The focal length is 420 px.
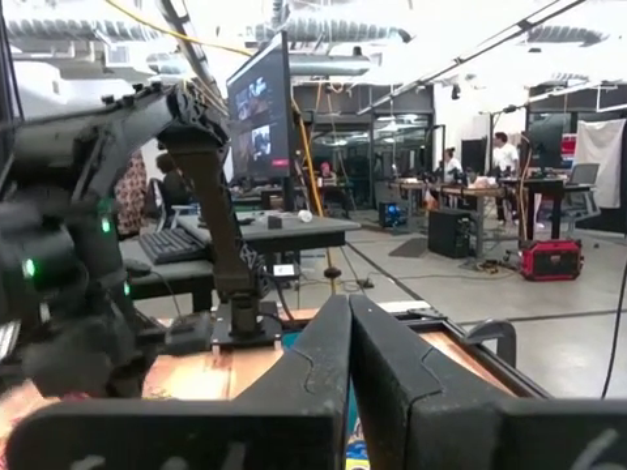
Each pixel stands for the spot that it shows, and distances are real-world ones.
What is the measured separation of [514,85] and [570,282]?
8.513 ft

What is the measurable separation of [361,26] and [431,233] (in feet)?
7.518

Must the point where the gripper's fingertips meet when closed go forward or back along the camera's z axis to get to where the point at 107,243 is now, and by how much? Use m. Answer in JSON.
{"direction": "forward", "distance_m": 0.247}

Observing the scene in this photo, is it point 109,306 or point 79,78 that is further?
point 79,78

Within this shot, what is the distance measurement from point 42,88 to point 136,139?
5.183 m

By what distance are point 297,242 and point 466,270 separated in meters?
3.261

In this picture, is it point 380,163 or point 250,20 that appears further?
point 380,163

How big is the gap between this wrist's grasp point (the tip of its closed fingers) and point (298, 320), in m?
0.719

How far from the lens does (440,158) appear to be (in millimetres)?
5401

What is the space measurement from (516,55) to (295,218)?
476.3cm

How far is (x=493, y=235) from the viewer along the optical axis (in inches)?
174.84

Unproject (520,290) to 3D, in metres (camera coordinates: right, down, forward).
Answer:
(1.681, 0.451, 3.424)

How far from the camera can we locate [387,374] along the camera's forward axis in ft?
0.239

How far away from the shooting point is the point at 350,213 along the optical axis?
18.320ft

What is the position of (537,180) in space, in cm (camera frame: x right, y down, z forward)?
(202.1, -48.8, 380.6)

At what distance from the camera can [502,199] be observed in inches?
164.55

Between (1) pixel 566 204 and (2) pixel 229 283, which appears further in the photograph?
(1) pixel 566 204

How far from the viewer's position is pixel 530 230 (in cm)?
388.8

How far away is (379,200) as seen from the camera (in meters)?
5.566

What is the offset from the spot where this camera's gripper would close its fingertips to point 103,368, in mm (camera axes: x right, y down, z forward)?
(-174, 86, 218)

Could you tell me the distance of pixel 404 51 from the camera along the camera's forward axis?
5.016 m

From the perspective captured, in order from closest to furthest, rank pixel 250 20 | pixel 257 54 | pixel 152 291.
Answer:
pixel 152 291 < pixel 257 54 < pixel 250 20

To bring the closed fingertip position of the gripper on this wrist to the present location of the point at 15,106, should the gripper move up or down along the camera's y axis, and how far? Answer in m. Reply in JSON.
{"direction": "up", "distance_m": 0.221}

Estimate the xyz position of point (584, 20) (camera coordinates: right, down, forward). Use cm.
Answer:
(270.7, -214.5, 420.2)

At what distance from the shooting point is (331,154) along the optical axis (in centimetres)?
538.5

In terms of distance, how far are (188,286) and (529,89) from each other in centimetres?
516.5

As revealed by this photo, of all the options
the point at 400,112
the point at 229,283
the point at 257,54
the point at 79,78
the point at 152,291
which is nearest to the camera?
the point at 229,283
